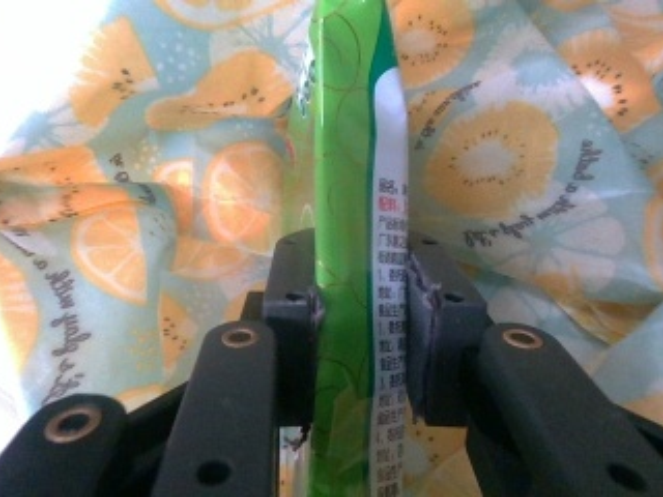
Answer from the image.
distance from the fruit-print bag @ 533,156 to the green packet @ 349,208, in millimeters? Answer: Around 93 millimeters
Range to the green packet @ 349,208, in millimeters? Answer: Around 85 millimeters
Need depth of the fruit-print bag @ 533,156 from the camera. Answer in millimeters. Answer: Around 150 millimeters
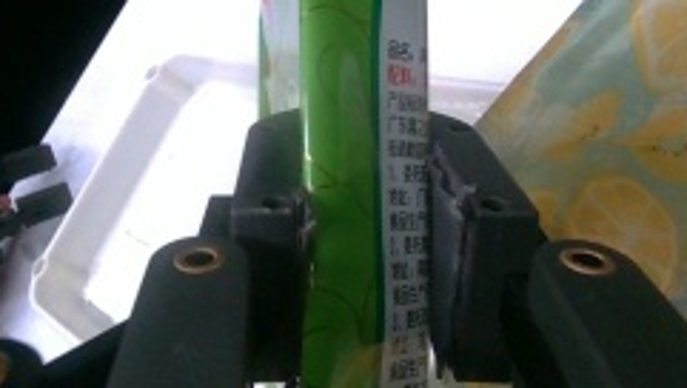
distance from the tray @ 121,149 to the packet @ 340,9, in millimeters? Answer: Around 399 millimeters
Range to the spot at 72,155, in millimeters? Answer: Around 545 millimeters
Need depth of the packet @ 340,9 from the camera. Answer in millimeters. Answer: Around 85 millimeters
